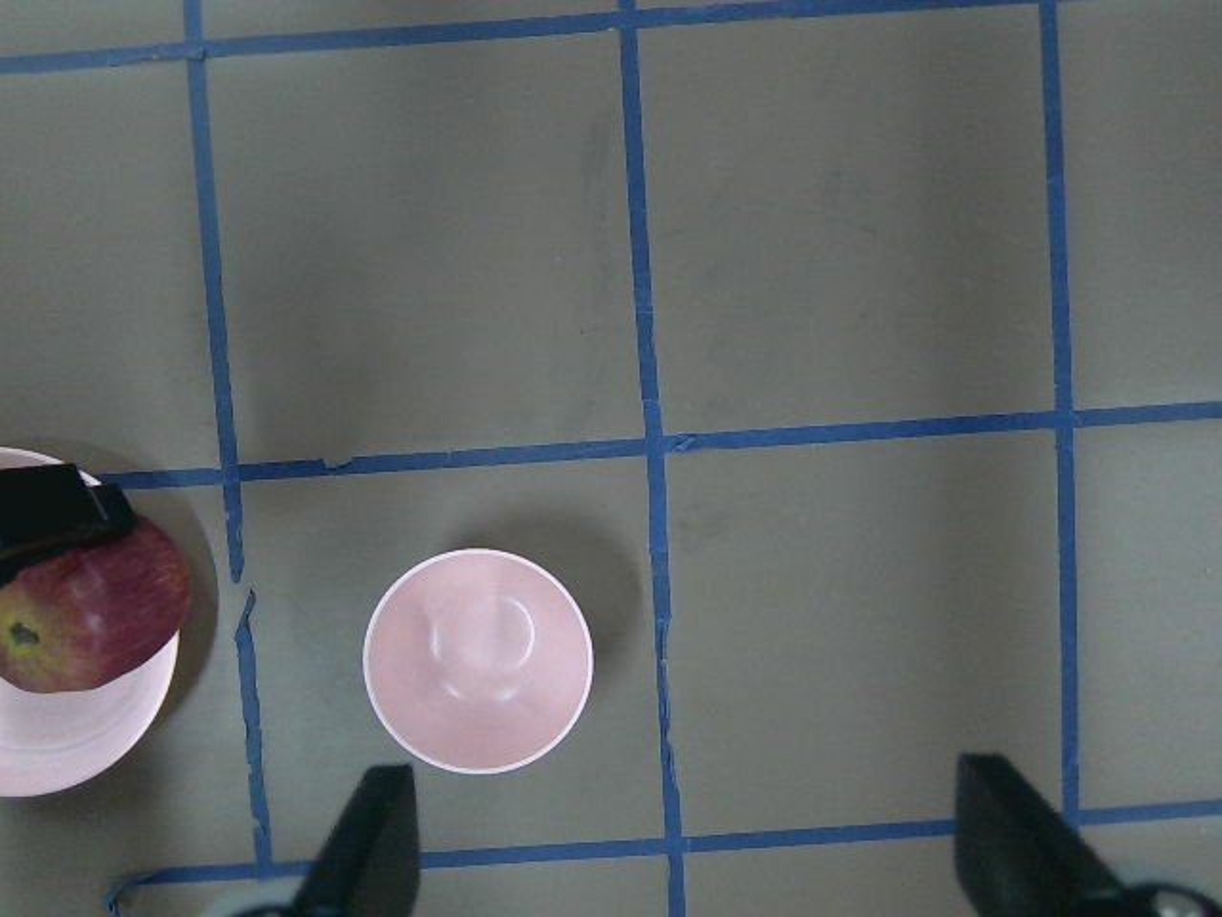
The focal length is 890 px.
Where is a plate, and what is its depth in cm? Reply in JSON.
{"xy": [478, 640], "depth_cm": 51.2}
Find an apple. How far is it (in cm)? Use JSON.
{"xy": [90, 612], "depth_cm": 44.4}
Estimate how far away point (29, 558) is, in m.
0.41
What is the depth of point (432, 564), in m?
0.48
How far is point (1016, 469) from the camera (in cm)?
51.0
